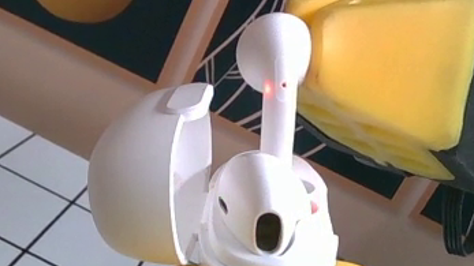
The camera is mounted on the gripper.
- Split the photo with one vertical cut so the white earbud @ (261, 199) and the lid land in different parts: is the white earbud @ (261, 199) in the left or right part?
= right
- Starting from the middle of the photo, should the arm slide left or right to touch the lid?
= left
